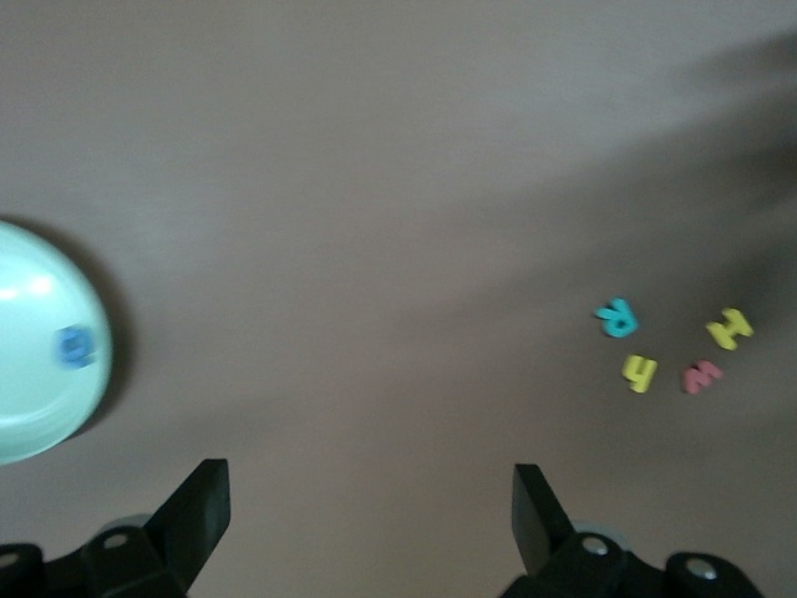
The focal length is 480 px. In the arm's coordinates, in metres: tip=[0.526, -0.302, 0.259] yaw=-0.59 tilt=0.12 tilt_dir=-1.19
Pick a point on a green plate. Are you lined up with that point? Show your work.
Green plate: at (54, 323)
Where the gripper would land: (360, 328)
Error right in the image ≈ -0.250 m
Error up in the image ≈ 0.016 m
Image right, in the arm's axes = (cos(yaw), sin(yaw)) = (cos(-0.59), sin(-0.59)) = (0.831, -0.556)
Image up, in the arm's axes = (-sin(yaw), cos(yaw)) = (0.556, 0.831)
Move = error right × image right + error up × image up = -0.250 × (0.831, -0.556) + 0.016 × (0.556, 0.831) = (-0.199, 0.152) m
Goal = tip + move = (0.526, -0.302) + (-0.199, 0.152) = (0.327, -0.150) m
Length of the move = √((-0.199)² + 0.152²) = 0.250 m
Lined up (within 0.02 m)? 0.250 ≥ 0.02, so no
